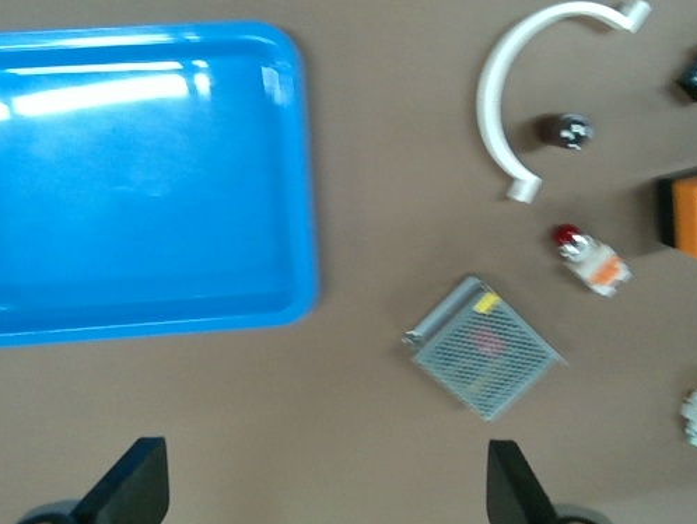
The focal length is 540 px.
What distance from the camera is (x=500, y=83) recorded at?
491mm

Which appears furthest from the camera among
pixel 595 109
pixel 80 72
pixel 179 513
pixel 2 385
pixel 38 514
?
pixel 179 513

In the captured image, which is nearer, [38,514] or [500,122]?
[38,514]

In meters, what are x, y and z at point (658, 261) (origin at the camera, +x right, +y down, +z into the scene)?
(0.325, -0.001, 0.557)

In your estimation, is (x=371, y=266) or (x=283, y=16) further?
(x=371, y=266)

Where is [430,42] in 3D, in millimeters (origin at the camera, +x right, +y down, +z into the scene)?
(72, -193, 476)

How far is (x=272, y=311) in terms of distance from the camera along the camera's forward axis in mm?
509

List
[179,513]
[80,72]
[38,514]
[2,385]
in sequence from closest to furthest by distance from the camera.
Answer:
[38,514]
[80,72]
[2,385]
[179,513]

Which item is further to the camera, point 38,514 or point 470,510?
point 470,510

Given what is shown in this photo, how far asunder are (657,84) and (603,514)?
0.500 metres

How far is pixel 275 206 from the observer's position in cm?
50.7

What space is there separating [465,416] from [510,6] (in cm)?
41.4

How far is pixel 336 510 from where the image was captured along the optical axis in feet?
2.025

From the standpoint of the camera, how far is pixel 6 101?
464mm

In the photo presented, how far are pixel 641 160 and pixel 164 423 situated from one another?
1.810 ft

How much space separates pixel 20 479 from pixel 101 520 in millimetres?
569

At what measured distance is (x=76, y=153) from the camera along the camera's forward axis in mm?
480

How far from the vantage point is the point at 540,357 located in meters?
0.539

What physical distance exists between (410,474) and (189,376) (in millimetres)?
269

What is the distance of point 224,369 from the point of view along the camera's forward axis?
554 mm

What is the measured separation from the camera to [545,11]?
1.494 ft

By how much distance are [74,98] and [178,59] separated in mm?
95

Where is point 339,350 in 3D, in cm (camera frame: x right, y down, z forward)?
(-0.9, 9.1, 55.8)
